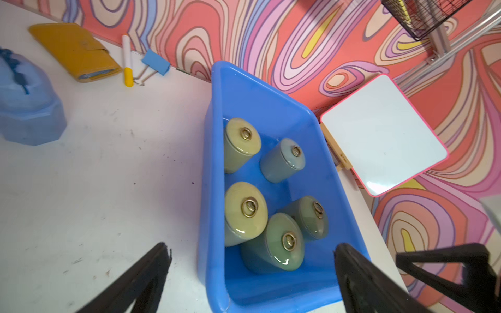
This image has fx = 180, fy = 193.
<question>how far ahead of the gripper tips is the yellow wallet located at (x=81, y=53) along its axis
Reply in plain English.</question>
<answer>Projected onto the approach axis, the distance from the fingertips to the yellow wallet located at (x=81, y=53) comes to 11.2 in.</answer>
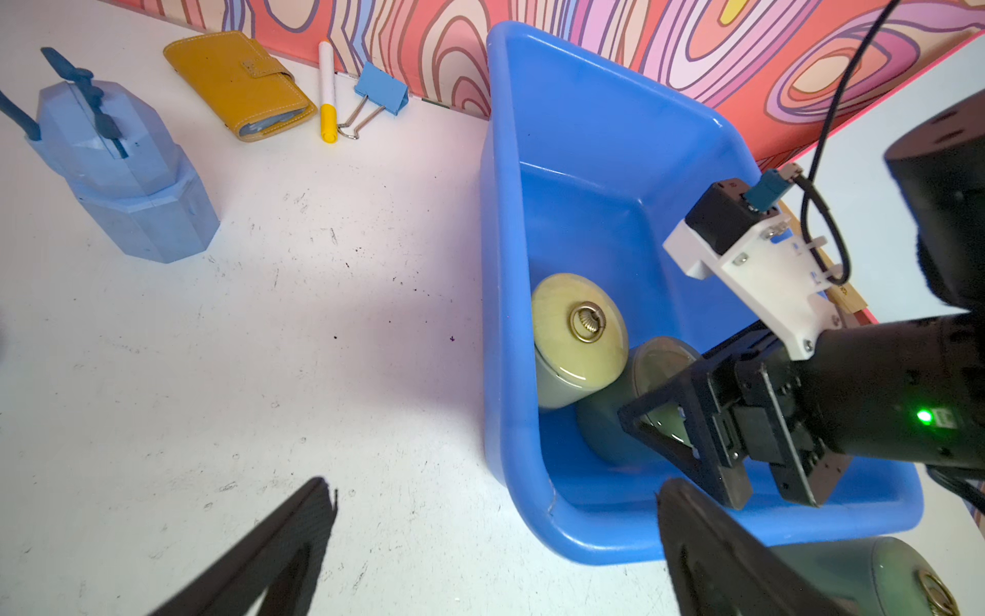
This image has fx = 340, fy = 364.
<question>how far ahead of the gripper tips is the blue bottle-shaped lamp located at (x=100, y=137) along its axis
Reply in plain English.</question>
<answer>Projected onto the approach axis, the distance from the fingertips to the blue bottle-shaped lamp located at (x=100, y=137) comes to 5.1 in.</answer>
